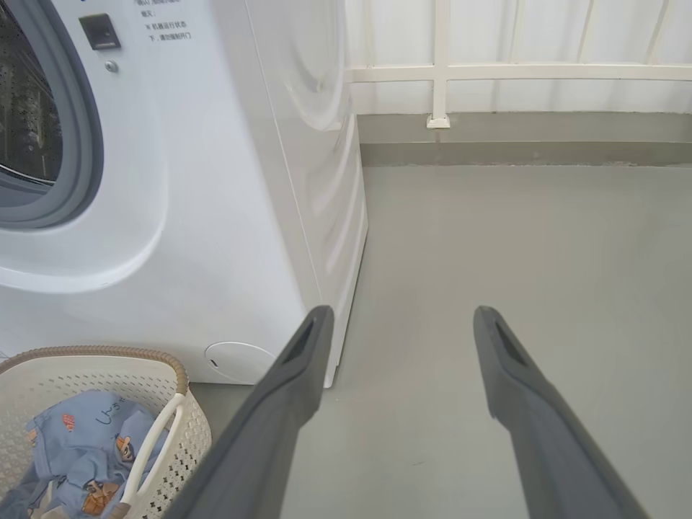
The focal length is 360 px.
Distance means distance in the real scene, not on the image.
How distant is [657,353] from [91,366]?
30.68 inches

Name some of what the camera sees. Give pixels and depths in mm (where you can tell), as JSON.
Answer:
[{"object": "white railing", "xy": [579, 71], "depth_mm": 844}, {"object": "basket", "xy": [169, 417]}]

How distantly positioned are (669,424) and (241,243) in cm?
55.2

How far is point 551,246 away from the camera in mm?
671

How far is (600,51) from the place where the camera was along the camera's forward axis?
85.6 cm

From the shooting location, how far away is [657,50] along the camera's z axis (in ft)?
2.55

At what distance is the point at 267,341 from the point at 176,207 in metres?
0.19

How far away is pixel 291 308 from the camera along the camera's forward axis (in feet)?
1.27

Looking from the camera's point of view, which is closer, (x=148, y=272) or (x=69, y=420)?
(x=148, y=272)

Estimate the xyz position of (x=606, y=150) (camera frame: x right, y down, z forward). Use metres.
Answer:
(0.687, -0.290, 0.852)

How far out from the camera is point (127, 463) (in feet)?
1.28

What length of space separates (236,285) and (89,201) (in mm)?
156

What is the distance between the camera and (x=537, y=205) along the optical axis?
2.557ft

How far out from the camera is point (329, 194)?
45.5 cm

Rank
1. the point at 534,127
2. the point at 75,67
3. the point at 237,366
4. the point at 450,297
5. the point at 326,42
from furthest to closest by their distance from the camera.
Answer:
the point at 534,127 > the point at 450,297 > the point at 237,366 > the point at 326,42 > the point at 75,67

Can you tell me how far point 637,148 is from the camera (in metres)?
0.83

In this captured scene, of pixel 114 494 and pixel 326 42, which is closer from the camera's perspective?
pixel 114 494

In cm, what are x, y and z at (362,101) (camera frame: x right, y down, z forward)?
(5.1, -48.1, 108.4)
